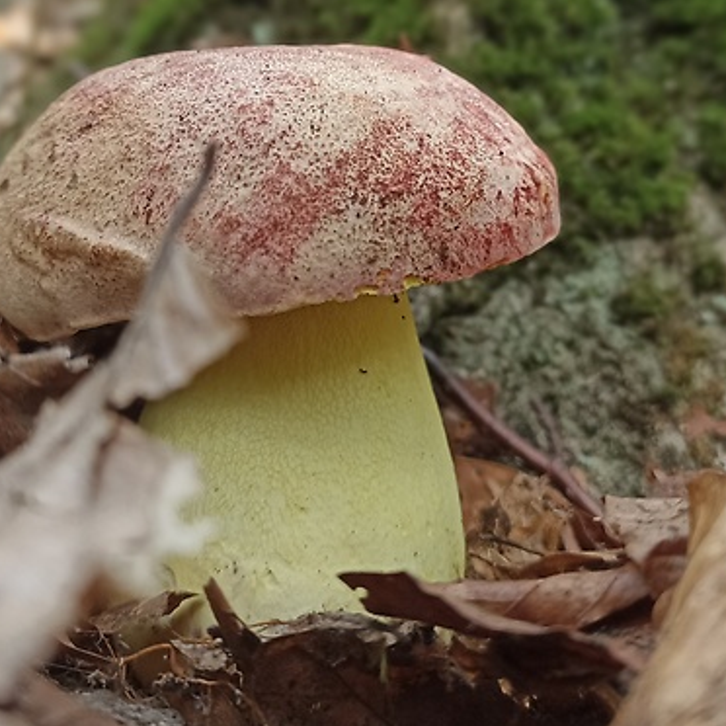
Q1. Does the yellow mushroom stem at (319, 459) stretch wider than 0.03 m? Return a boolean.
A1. true

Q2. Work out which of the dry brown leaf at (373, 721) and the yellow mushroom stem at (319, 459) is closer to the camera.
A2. the dry brown leaf

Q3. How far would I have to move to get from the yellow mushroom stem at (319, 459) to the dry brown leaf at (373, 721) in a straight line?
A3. 6 cm

